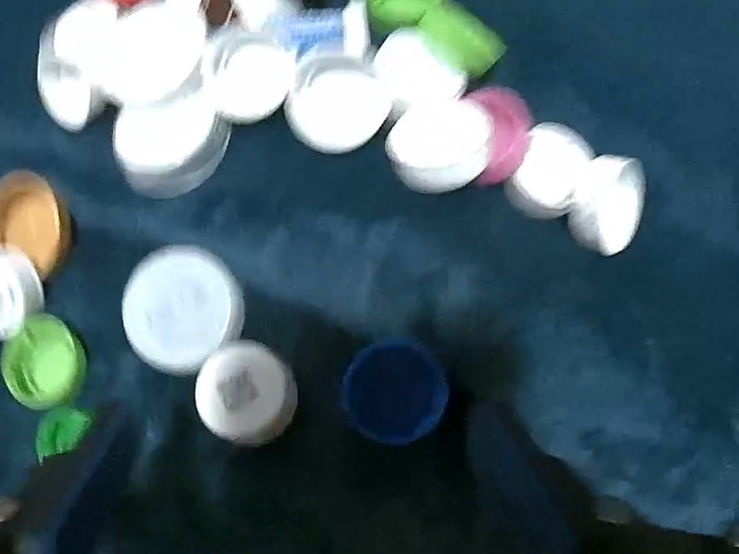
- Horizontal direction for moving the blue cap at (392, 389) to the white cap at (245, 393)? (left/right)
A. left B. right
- A. left
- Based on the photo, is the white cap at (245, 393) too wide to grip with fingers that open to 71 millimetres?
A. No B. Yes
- A. No
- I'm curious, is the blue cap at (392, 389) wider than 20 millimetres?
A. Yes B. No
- A. Yes
